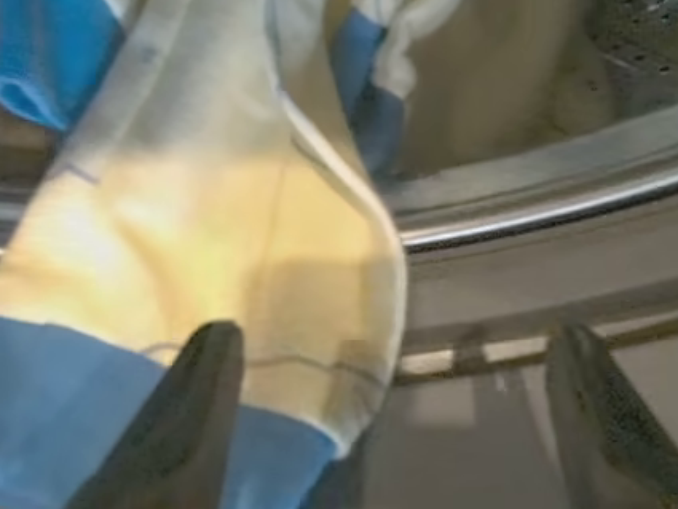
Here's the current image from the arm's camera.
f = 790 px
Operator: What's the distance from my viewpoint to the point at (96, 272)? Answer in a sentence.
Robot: Seen from the camera, the point at (96, 272) lies at a depth of 0.147 metres.
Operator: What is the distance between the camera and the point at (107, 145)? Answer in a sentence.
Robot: The point at (107, 145) lies at roughly 0.149 metres from the camera.
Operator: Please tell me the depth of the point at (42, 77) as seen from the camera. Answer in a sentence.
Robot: Judging by eye, the point at (42, 77) is 0.147 metres from the camera.
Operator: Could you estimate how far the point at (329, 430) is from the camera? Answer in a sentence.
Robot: In camera coordinates, the point at (329, 430) has a depth of 0.140 metres.
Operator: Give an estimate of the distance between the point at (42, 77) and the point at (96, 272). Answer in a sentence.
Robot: Measured point to point, the point at (42, 77) and the point at (96, 272) are 0.038 metres apart.
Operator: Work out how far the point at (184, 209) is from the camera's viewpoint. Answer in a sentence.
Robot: Judging by eye, the point at (184, 209) is 0.149 metres from the camera.
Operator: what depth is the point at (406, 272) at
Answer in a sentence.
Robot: The distance from the camera to the point at (406, 272) is 0.146 metres.
